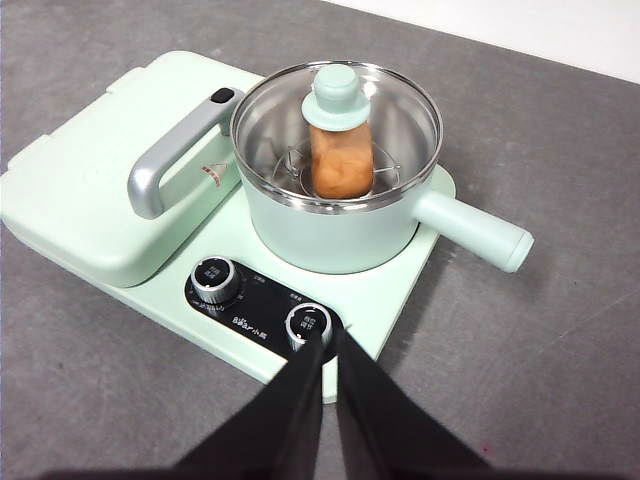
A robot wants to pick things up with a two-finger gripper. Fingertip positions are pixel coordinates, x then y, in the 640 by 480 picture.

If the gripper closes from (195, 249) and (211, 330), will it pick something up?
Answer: Yes

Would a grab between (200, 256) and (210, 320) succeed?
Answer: Yes

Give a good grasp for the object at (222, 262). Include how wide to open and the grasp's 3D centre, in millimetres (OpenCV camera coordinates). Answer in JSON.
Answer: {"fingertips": [[199, 255], [243, 309]], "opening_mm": 64, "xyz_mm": [-85, 34, 358]}

